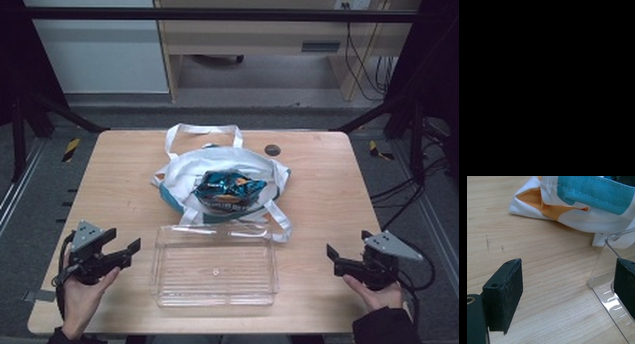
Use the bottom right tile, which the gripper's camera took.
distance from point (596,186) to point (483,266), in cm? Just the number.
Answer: 18.0
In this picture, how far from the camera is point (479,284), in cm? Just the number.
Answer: 19.6
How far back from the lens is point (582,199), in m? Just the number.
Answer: 0.185
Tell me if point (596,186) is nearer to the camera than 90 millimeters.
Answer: No.
